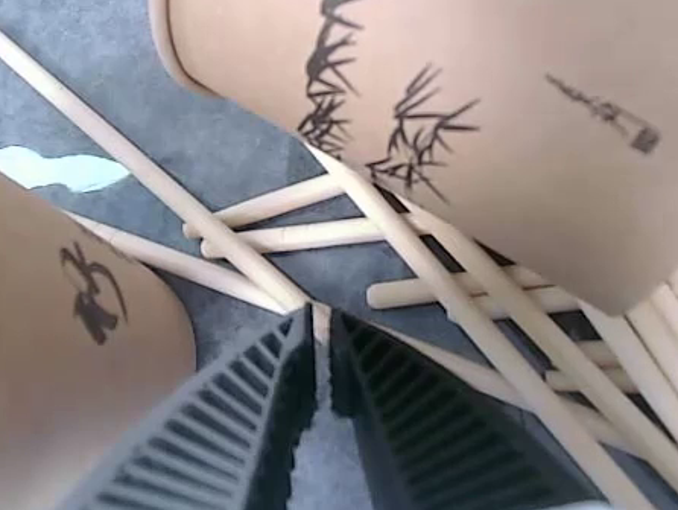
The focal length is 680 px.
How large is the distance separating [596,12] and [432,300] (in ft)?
0.240

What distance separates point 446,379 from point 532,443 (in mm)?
20

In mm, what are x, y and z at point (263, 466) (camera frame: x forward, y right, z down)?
(93, -10, 28)

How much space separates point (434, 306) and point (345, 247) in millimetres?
25

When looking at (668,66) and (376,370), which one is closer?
(668,66)

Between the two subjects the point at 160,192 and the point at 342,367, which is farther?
the point at 160,192

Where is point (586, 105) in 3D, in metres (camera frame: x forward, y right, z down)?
(0.097, 0.036, -0.022)

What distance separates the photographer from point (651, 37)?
0.305ft

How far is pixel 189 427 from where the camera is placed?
9.8cm

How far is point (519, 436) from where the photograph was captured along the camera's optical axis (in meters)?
0.096

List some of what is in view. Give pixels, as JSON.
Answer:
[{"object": "toppled printed cup", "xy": [493, 58]}]

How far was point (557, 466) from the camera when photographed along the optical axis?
91mm

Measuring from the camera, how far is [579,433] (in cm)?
13.6

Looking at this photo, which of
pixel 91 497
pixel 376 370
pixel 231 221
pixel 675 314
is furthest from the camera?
pixel 231 221

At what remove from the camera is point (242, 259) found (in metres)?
0.156

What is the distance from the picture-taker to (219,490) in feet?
0.283

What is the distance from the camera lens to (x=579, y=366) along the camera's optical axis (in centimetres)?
13.6

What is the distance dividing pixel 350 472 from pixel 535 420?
0.042 m
